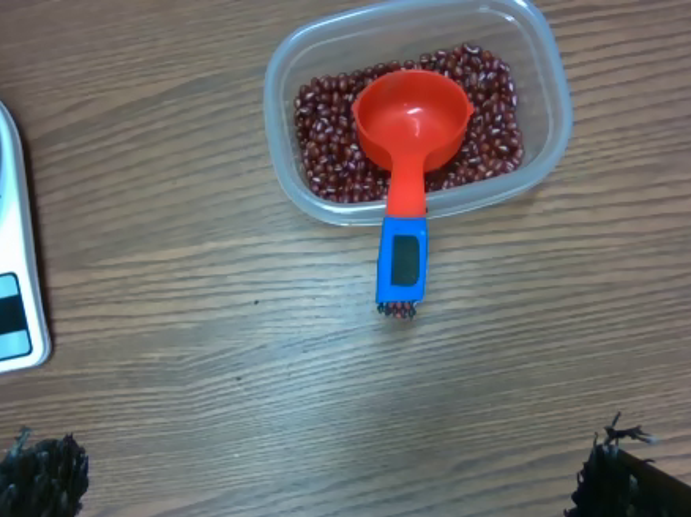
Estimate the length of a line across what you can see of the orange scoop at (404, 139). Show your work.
True size ≈ 6.1 cm
Opposite edges: (354, 114), (447, 161)
Apparent size = √((447 - 354)² + (161 - 114)²) = 104 px
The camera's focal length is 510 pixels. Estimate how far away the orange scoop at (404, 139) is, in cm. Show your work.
Distance = focal length · true size / apparent size = 510 · 6.1 / 104 = 29.9 cm
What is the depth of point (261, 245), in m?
0.344
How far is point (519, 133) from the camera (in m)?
0.308
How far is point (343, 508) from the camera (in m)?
0.321
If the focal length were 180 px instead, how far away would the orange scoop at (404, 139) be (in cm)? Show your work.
Distance = focal length · true size / apparent size = 180 · 6.1 / 104 = 10.6 cm
